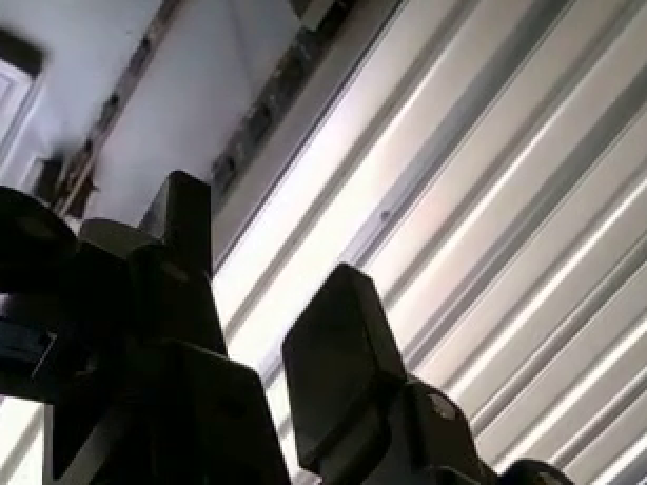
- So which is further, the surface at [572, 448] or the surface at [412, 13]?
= surface at [572, 448]
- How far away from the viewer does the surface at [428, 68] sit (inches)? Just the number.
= 9.7
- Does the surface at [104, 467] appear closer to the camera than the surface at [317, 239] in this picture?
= Yes
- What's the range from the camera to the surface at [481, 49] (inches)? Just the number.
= 9.7
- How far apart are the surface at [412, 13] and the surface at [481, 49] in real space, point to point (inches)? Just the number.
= 0.9
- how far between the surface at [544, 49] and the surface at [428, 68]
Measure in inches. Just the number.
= 1.3
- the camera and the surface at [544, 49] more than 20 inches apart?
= No
